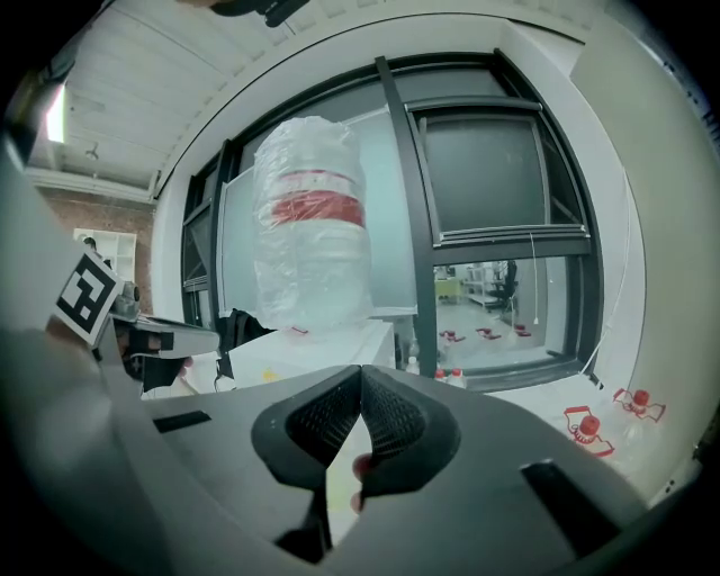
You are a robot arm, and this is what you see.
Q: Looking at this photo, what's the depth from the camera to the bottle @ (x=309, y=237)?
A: approx. 264 mm
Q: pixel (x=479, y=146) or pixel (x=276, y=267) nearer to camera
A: pixel (x=276, y=267)
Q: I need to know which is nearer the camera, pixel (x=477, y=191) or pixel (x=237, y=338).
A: pixel (x=477, y=191)
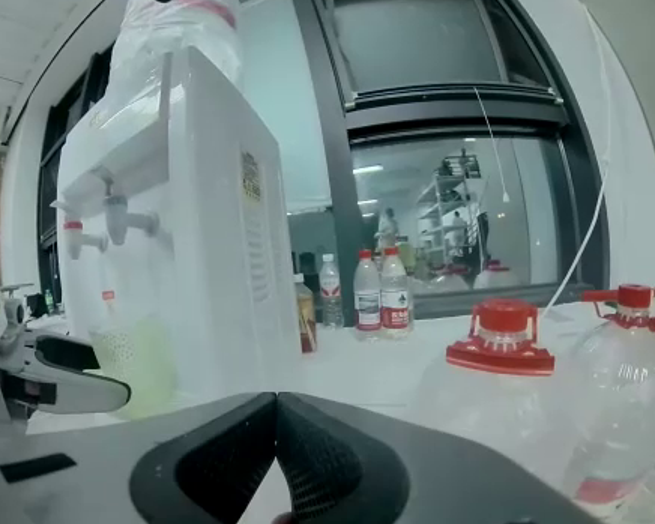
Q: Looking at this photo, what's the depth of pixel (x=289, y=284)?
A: approx. 411 mm
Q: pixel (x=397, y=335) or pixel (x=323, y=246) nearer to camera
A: pixel (x=397, y=335)
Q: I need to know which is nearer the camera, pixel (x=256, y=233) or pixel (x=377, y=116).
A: pixel (x=256, y=233)
